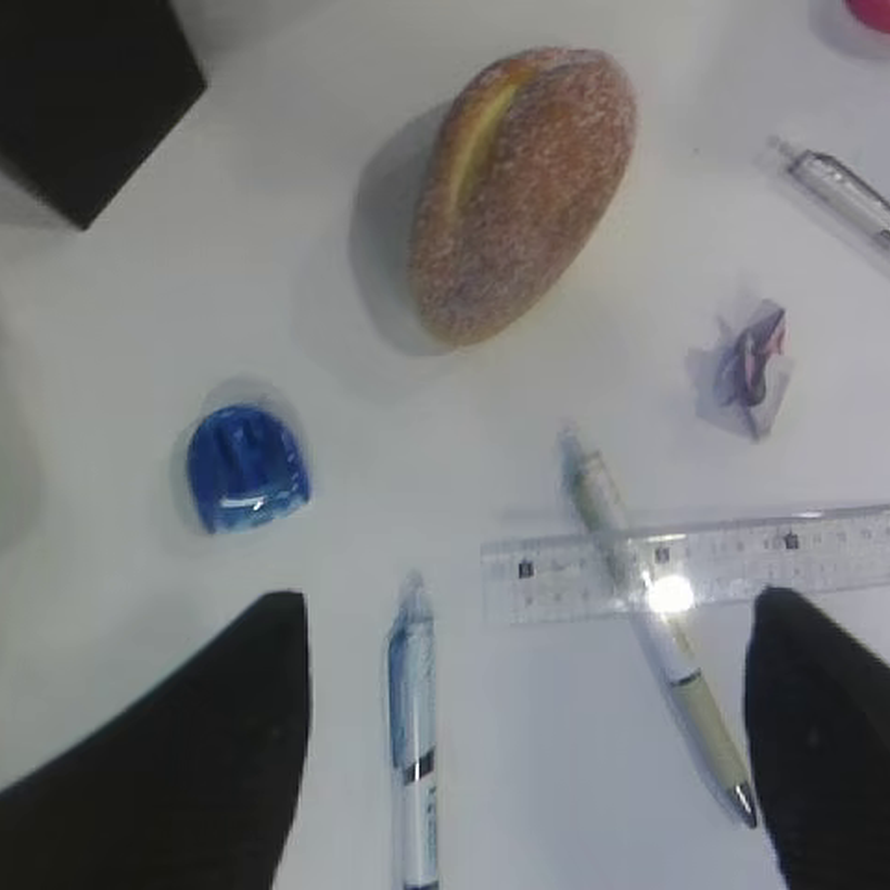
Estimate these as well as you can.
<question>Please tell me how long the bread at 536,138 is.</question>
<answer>Roughly 4.2 in.</answer>
